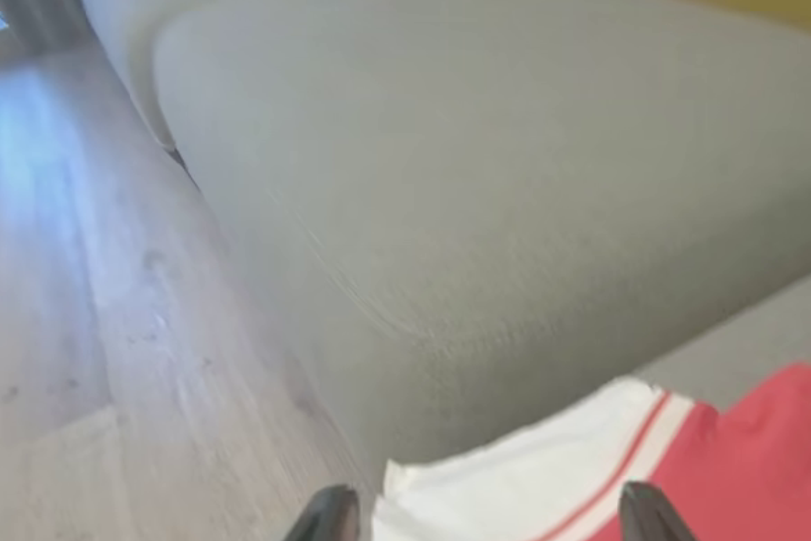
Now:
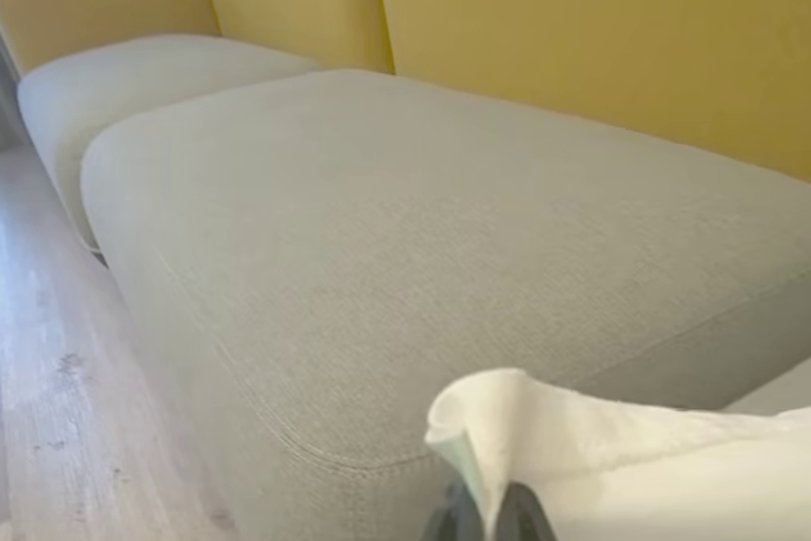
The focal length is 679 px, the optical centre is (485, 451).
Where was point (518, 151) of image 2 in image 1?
[593, 30]
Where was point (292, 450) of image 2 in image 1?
[382, 327]
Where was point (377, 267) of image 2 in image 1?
[455, 153]
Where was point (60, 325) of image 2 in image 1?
[139, 224]
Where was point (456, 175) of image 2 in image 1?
[529, 56]
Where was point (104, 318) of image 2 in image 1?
[180, 216]
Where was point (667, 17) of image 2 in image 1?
out of view
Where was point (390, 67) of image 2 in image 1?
out of view
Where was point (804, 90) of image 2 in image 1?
out of view
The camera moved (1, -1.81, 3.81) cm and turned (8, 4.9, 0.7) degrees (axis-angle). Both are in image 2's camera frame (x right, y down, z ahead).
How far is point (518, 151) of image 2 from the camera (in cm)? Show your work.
Same point in image 1: (593, 30)
Lens distortion: small
Without the rotation = (593, 30) rotated by (-8, -4.9, -0.7) degrees = (524, 154)
Disparity in x = 524 - 518 = 6 px, too small to triangulate
Depth by eye ~ 69.7 cm
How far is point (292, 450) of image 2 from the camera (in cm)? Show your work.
Same point in image 1: (382, 327)
Lens distortion: small
Without the rotation = (382, 327) rotated by (-8, -4.9, -0.7) degrees = (323, 424)
Disparity in x = 323 - 292 = 31 px
Pixels from centre = 323 - 485 = -162 px
Depth = (focal length * move right - pixels from centre * move ahead) / disparity = (679 * 1 - (-162) * 3.81) / 31 = (679 - (-617.22)) / 31 = 1296.22 / 31 = 41.8 cm
